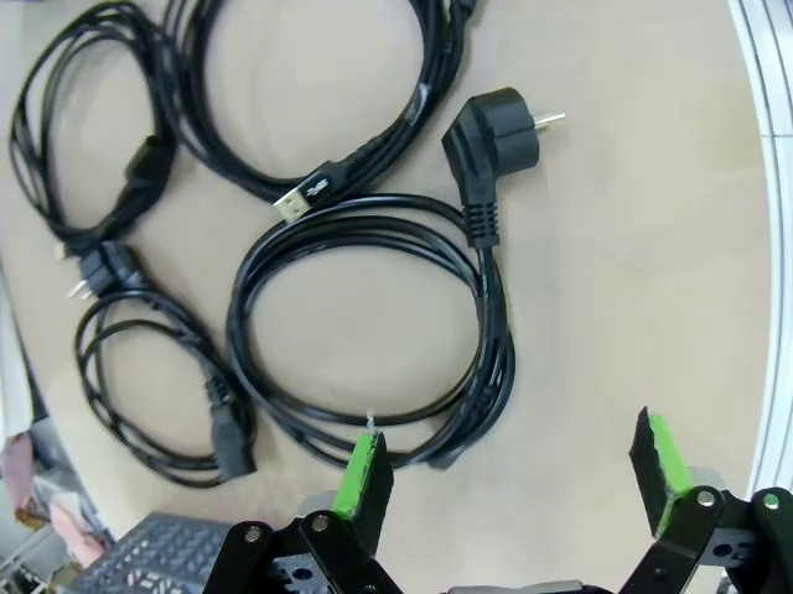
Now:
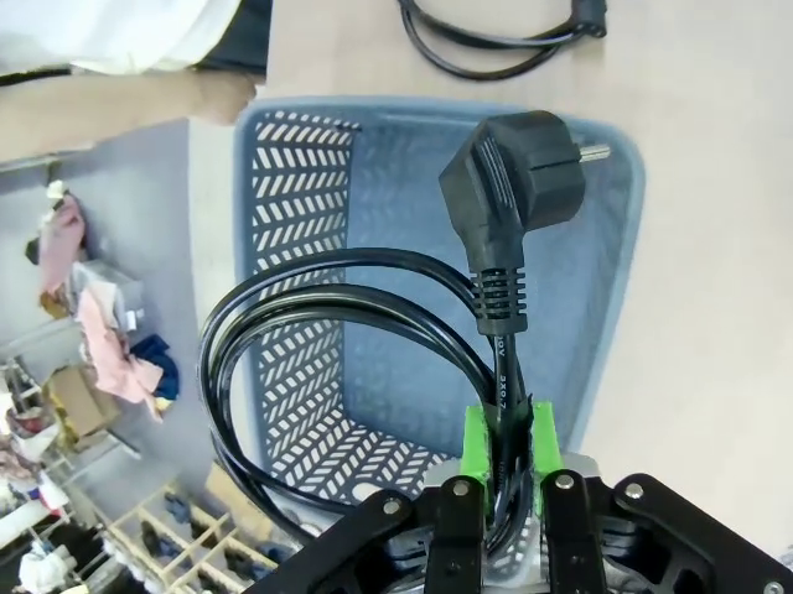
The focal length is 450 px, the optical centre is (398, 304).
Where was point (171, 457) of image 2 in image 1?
out of view
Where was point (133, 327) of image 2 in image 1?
[106, 526]
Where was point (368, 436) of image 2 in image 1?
out of view
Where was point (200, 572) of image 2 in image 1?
out of view
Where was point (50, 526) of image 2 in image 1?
out of view
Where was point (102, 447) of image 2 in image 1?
out of view
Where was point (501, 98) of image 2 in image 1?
[223, 500]
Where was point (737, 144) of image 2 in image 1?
[442, 506]
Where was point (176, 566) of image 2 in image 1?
out of view
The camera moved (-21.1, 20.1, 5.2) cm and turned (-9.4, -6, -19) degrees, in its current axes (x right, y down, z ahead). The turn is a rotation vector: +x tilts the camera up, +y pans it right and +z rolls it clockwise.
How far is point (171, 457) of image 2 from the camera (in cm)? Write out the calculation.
Match in image 1: out of view, so can't triangulate
Depth by eye ~ 250.3 cm
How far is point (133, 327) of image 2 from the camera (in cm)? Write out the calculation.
Match in image 1: (106, 526)
Lens distortion: too large to triangulate
Depth by eye ~ 202.1 cm
